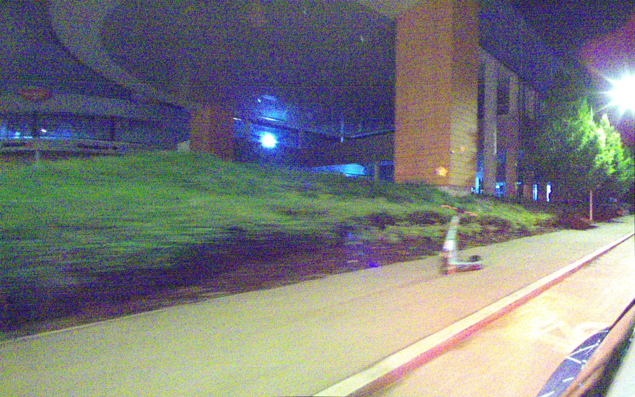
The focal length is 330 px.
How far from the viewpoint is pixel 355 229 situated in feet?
25.9

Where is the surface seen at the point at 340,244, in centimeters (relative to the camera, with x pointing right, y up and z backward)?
(59, -105, -715)

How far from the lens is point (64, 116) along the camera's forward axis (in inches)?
1769

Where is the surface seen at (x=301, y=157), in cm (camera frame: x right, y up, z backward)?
(-165, 517, -4744)

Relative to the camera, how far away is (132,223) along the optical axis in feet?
13.3

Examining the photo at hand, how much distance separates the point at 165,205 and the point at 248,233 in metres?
1.33

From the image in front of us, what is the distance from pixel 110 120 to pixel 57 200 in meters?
45.8

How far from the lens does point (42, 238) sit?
3.27 metres

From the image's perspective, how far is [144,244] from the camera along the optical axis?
396 cm

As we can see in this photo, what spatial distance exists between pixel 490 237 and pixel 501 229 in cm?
201

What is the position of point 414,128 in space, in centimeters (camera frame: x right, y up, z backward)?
(537, 337, -1747)

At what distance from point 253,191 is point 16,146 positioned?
160ft

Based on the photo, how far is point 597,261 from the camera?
8.19m

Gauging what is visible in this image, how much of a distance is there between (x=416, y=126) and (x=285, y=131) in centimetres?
4364

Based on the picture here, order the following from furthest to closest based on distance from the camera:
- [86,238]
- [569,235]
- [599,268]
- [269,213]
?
[569,235] → [599,268] → [269,213] → [86,238]

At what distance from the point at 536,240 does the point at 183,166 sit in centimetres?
1153

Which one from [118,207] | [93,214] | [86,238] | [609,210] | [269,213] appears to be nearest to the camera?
[86,238]

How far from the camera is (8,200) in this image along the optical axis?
3537 millimetres

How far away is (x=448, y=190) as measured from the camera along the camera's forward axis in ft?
53.0

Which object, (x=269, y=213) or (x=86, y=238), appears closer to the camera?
(x=86, y=238)

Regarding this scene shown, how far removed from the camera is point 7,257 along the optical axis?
9.97 ft

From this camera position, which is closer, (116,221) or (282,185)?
(116,221)

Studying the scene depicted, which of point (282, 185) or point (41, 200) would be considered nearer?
point (41, 200)
